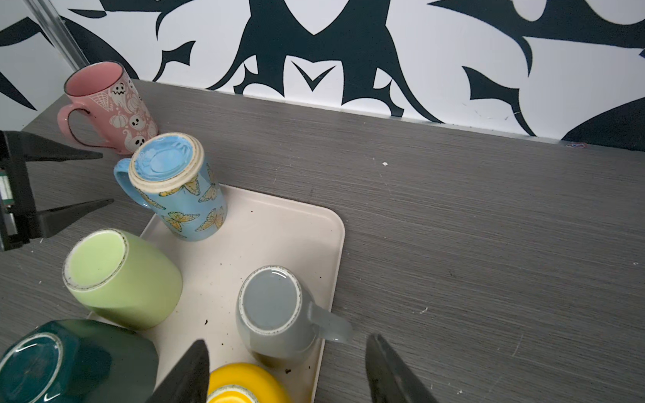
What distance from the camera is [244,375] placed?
18.7 centimetres

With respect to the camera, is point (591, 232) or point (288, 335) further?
point (591, 232)

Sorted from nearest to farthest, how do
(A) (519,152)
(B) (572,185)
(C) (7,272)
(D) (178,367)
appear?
(D) (178,367) < (C) (7,272) < (B) (572,185) < (A) (519,152)

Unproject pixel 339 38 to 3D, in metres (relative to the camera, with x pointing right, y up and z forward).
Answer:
(0.026, 0.262, 0.449)

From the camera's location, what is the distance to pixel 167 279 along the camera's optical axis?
11.05 inches

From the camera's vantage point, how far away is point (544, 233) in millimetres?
380

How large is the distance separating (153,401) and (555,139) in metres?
0.645

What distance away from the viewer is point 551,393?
283mm

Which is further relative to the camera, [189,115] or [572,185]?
[189,115]

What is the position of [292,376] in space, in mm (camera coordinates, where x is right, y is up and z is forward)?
(-32, -169, 269)

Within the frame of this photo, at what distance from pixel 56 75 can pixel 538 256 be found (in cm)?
99.1

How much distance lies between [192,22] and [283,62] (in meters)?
0.190

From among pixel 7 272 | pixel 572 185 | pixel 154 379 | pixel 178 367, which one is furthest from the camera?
pixel 572 185

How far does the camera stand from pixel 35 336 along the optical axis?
17.3cm

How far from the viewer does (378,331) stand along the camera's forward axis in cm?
30.0

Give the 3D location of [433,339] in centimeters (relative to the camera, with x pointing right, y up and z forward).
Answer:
(11.7, -13.9, 30.1)

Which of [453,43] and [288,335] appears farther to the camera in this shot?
[453,43]

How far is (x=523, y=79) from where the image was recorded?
44.8 cm

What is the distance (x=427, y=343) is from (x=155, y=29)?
27.11 inches

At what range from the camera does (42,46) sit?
509 mm

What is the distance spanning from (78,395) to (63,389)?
1.4 cm

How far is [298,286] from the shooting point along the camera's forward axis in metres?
0.217

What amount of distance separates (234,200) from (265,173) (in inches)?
2.70
